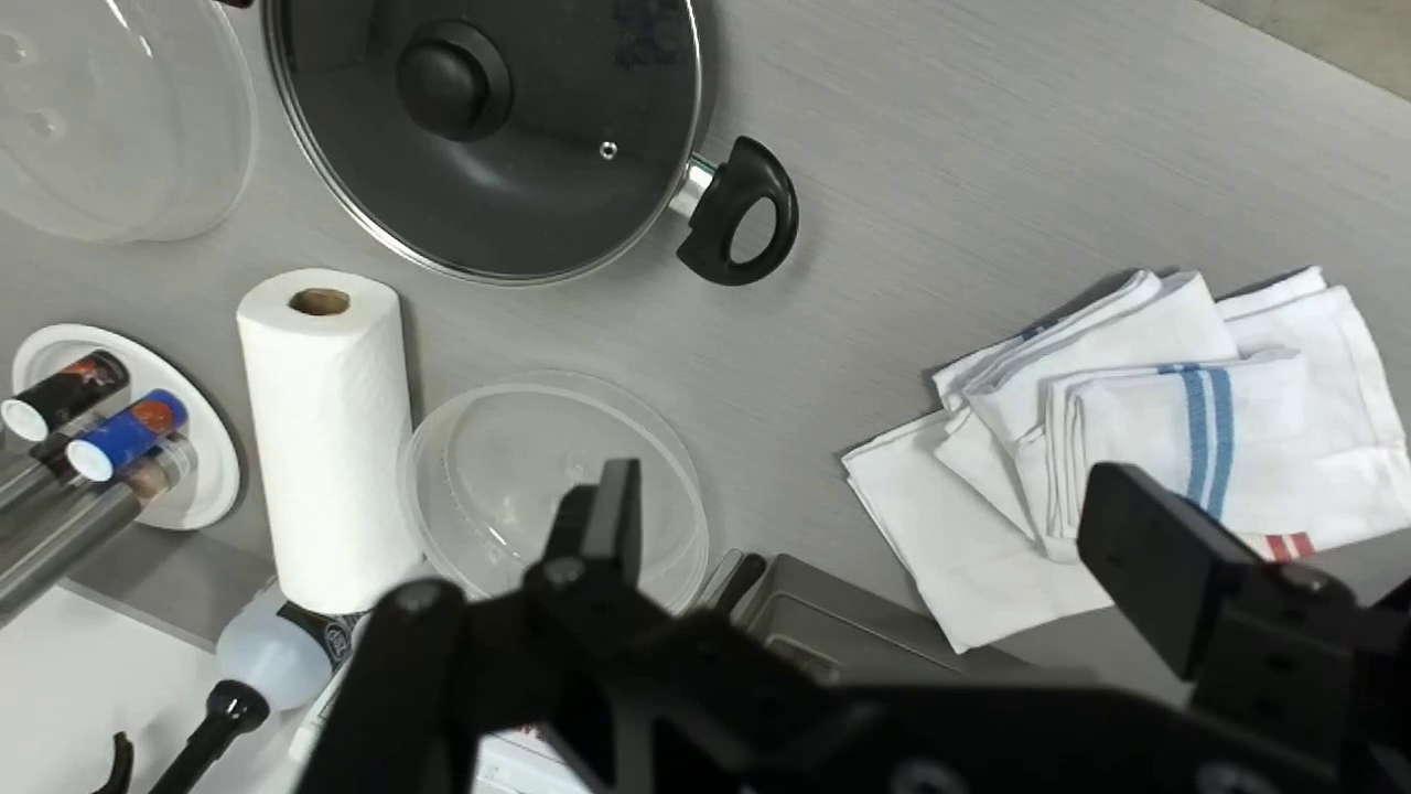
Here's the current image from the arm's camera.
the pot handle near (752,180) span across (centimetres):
6.2
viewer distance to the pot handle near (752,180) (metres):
0.433
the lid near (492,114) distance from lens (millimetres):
407
